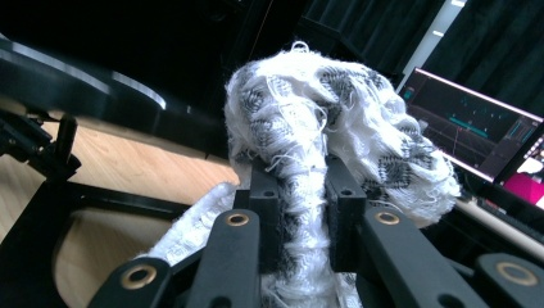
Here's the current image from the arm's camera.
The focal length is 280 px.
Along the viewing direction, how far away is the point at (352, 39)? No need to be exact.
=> about 205 cm
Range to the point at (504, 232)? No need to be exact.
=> about 96 cm
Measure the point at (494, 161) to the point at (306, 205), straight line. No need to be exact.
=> about 162 cm
